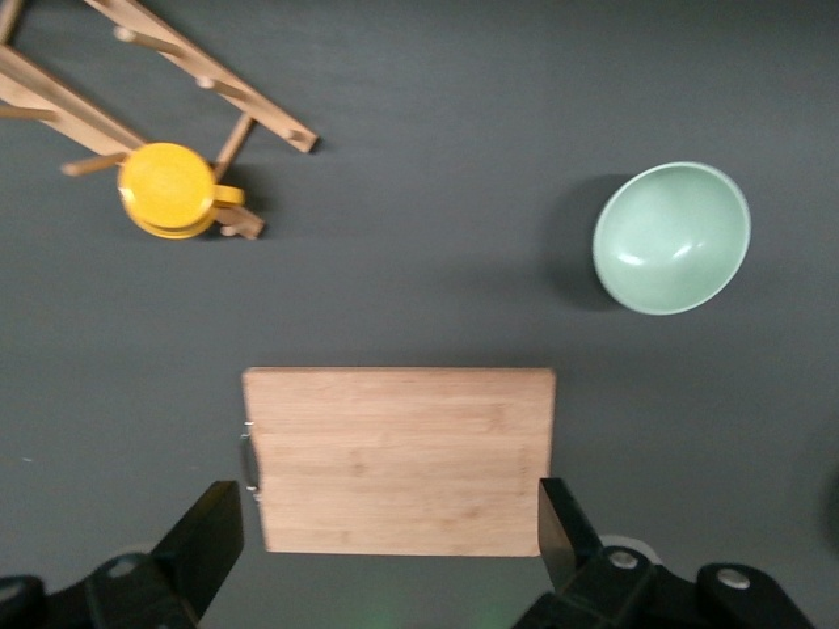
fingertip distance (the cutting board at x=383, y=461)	417mm
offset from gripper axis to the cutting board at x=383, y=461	left: 35mm, then down: 132mm
